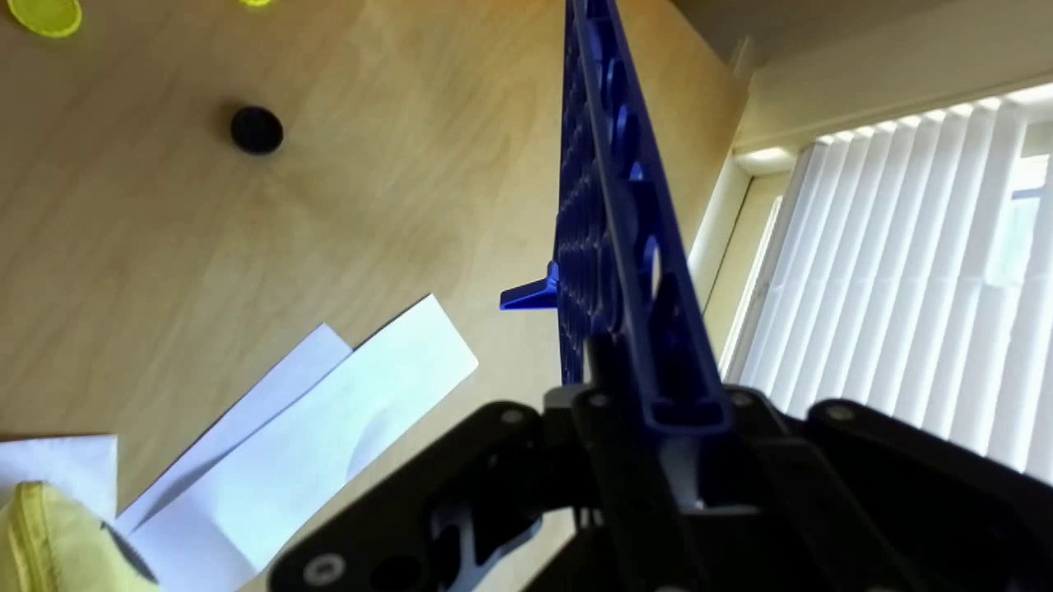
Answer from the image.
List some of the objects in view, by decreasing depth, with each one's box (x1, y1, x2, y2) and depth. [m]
- white vertical blind: [739, 99, 1053, 482], 0.530 m
- white paper: [116, 324, 351, 534], 0.436 m
- black round disc: [230, 106, 284, 155], 0.408 m
- white paper: [132, 296, 477, 592], 0.394 m
- white paper: [0, 435, 118, 522], 0.354 m
- yellow fabric pouch: [0, 483, 160, 592], 0.308 m

